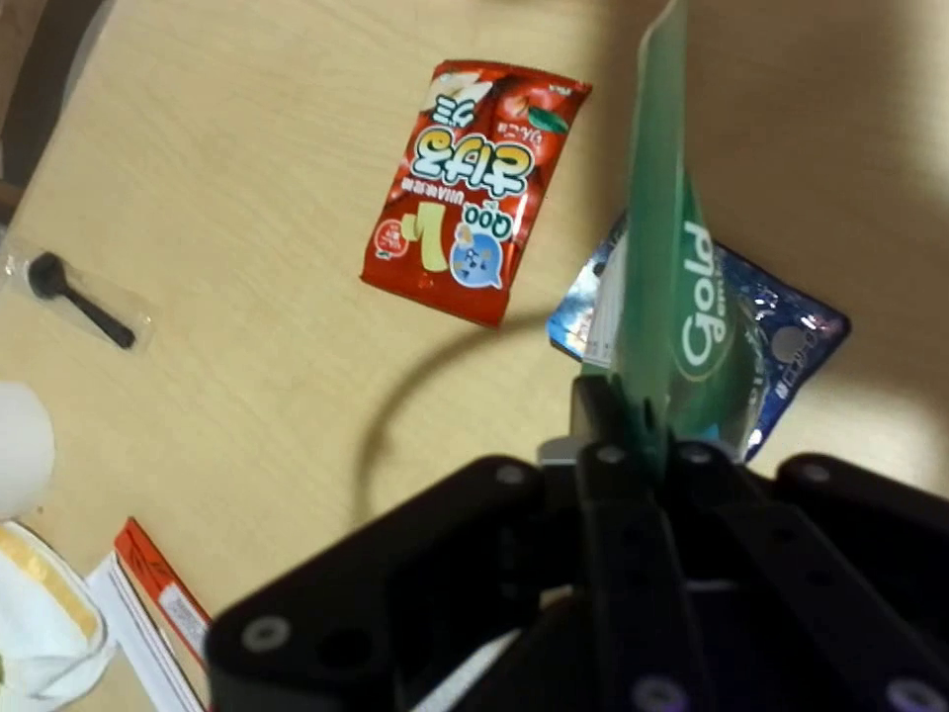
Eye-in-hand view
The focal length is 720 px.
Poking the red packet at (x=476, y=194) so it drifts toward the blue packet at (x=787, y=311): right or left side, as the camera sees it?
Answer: left
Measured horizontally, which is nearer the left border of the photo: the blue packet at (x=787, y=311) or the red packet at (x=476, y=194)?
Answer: the red packet
